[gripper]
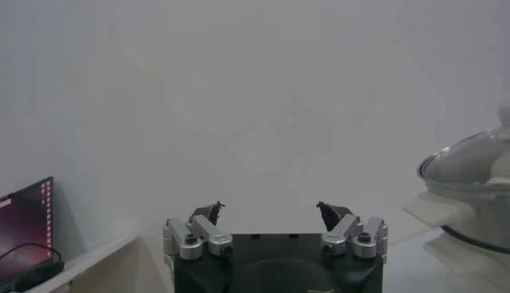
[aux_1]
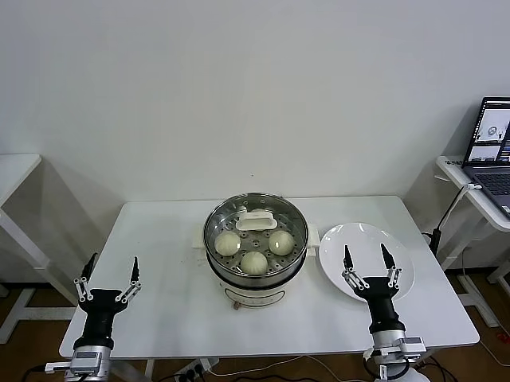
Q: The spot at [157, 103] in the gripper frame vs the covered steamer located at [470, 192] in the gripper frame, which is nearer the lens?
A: the covered steamer located at [470, 192] in the gripper frame
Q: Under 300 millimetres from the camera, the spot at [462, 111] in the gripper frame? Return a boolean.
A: false
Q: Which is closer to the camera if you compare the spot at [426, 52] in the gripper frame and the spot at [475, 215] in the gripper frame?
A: the spot at [475, 215] in the gripper frame
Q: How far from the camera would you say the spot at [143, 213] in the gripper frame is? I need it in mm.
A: 719 millimetres
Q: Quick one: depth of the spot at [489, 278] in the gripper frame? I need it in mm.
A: 283 millimetres
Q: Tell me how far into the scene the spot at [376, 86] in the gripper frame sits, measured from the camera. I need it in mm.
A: 602 millimetres
